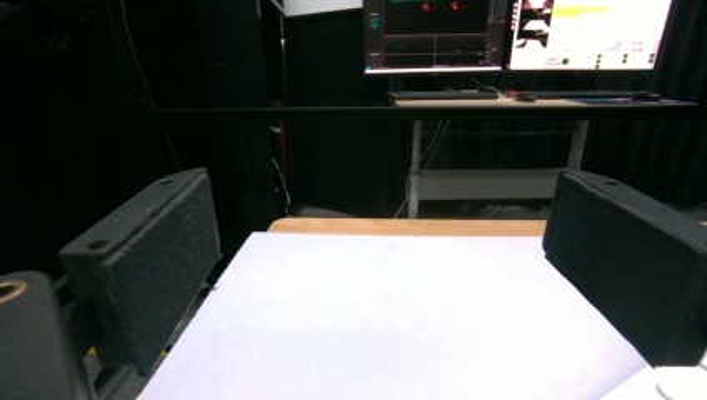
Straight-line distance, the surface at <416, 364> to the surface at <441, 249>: 0.18 meters.
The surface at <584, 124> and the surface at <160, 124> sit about 1.78 meters from each other.
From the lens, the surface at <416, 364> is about 0.25 meters away.
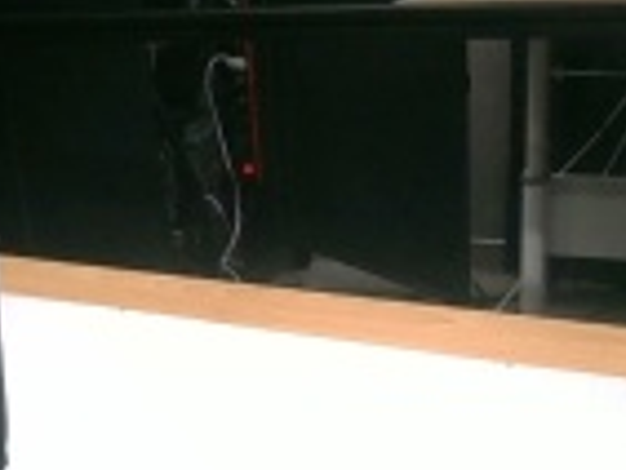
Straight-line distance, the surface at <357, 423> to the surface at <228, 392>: 0.06 meters.
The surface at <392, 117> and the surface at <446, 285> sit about 0.35 meters from each other.
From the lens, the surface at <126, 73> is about 1.70 meters away.
